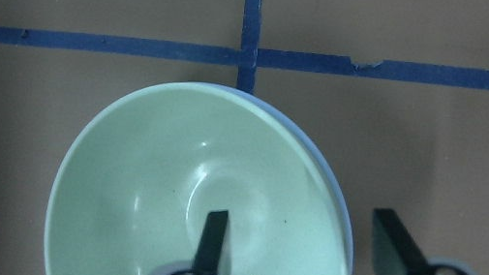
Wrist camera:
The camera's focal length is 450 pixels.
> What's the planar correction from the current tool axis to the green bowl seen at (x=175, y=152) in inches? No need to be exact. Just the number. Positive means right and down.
-2, 0
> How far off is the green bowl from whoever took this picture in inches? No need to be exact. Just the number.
9
